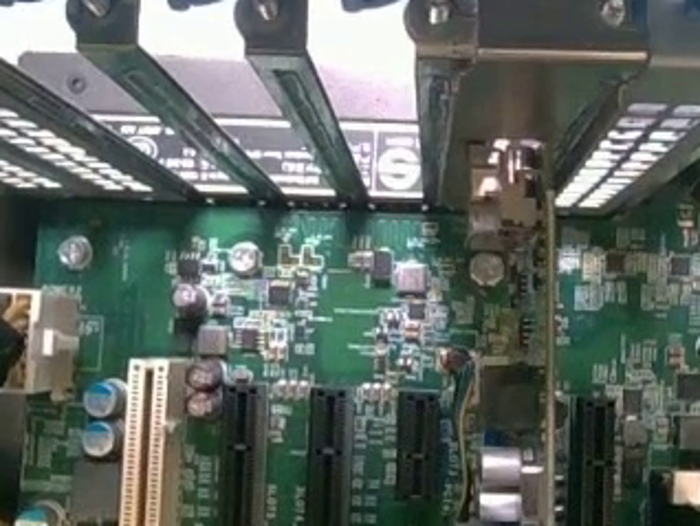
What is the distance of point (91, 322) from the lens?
217 mm

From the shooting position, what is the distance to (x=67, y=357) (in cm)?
20.8

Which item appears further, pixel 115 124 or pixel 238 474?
pixel 238 474

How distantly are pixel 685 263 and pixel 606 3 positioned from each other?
120mm

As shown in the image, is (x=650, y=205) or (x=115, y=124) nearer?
(x=115, y=124)

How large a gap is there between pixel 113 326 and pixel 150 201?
3.2 cm

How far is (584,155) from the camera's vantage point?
13.9 centimetres

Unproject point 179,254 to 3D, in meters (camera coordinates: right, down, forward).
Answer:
(-0.041, -0.002, 0.216)

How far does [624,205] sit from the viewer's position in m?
0.193

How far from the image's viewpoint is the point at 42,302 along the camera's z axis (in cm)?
19.7

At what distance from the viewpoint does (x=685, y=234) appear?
0.205m

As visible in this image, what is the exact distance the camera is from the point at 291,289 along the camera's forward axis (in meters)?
0.213

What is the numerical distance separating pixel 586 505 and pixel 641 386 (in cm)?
3.1

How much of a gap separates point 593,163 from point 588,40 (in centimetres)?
5.4

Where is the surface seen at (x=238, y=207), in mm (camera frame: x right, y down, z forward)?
(-27, -13, 216)

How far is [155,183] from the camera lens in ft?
0.655

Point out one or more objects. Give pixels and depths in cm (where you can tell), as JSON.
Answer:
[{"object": "gpu", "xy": [502, 408]}, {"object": "motherboard", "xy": [359, 322], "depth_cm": 21.0}]
